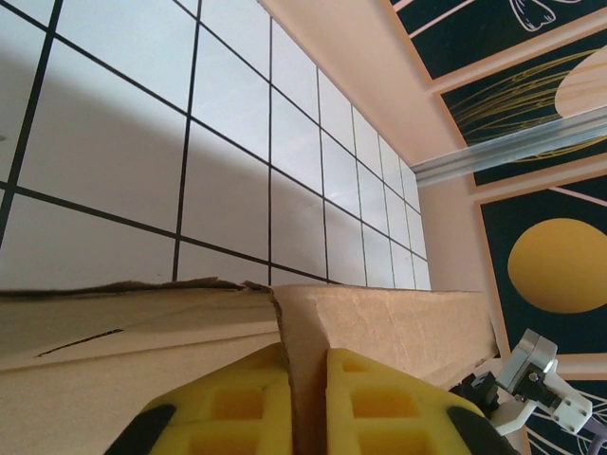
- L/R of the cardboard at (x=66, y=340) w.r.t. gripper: left
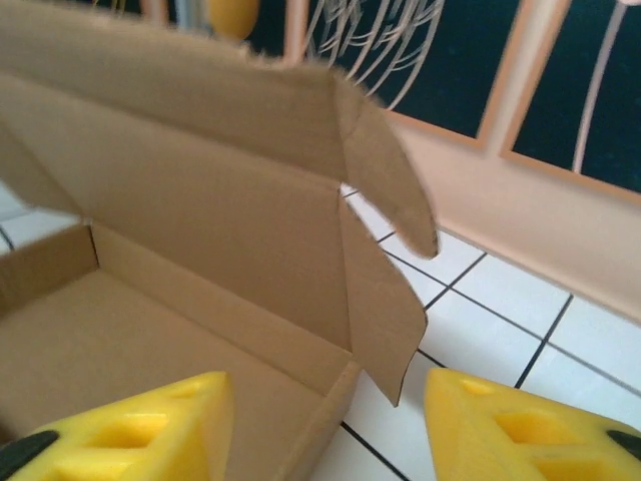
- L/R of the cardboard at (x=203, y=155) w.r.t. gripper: left
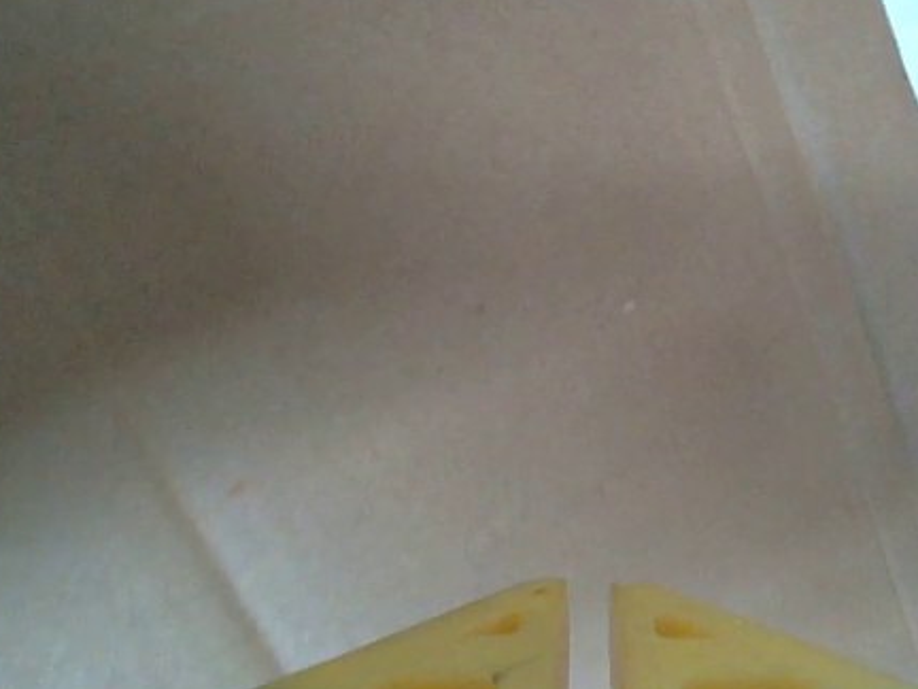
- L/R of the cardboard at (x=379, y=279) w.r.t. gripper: left
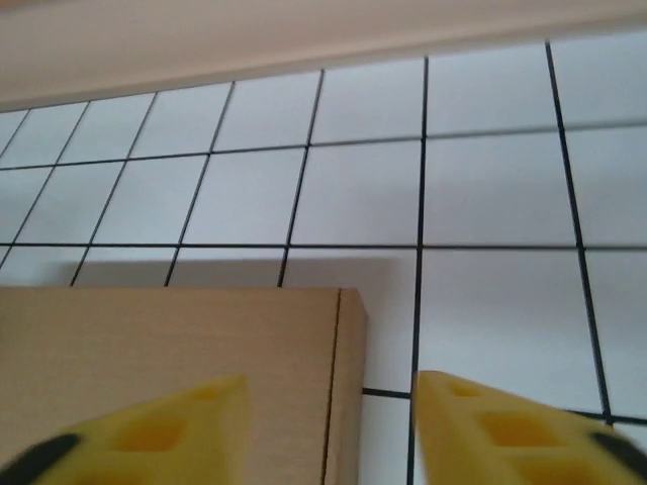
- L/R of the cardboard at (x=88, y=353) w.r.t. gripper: left
